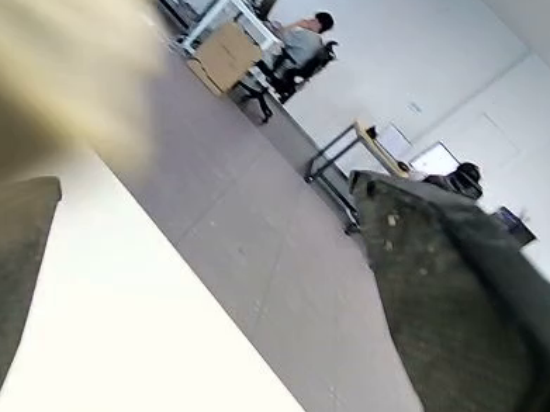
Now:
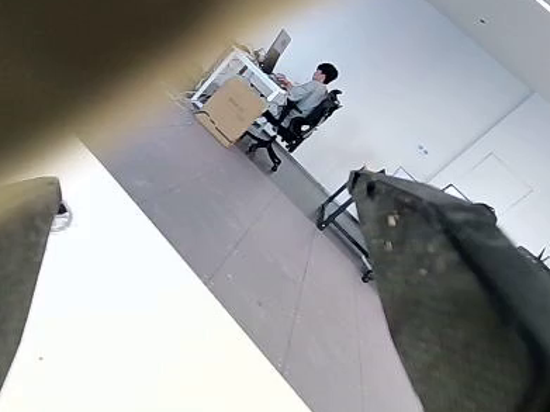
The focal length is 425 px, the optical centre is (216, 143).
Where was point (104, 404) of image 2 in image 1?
hidden
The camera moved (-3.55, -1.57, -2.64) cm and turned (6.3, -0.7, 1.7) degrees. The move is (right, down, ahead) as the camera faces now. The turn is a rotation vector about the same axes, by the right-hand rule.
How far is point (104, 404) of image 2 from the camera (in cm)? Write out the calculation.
Same point in image 1: hidden, so can't triangulate
Depth by eye ≈ 26.1 cm
